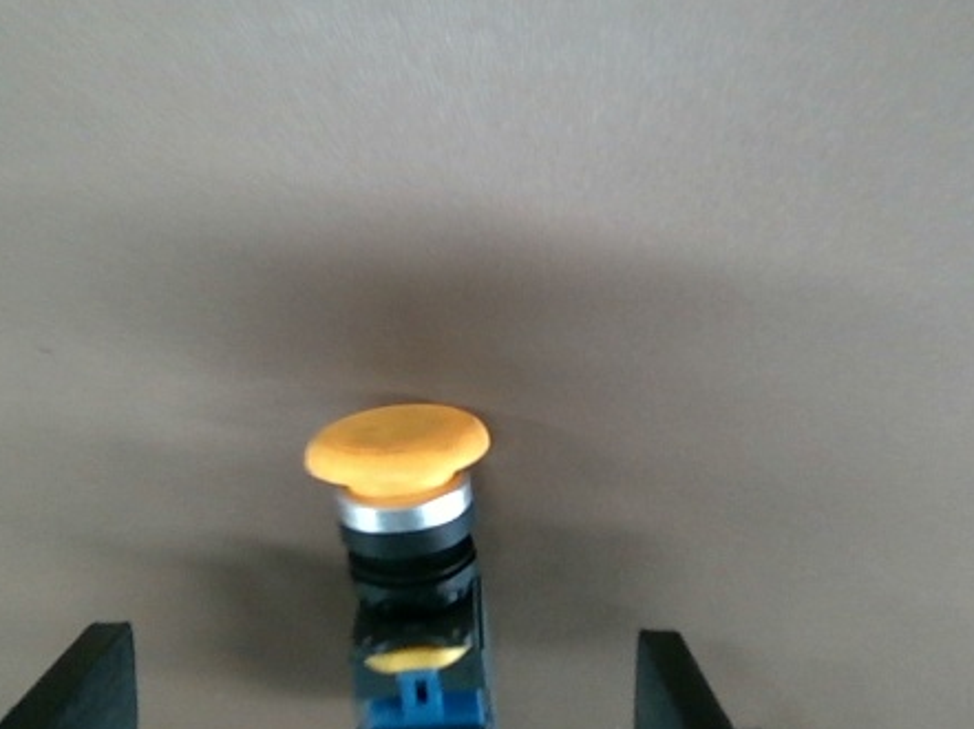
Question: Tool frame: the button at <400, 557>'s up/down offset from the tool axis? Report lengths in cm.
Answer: up: 1.3 cm

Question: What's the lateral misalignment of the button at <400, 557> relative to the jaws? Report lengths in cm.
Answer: right: 0.1 cm

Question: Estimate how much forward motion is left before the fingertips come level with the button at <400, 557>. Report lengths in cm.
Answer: 1.5 cm

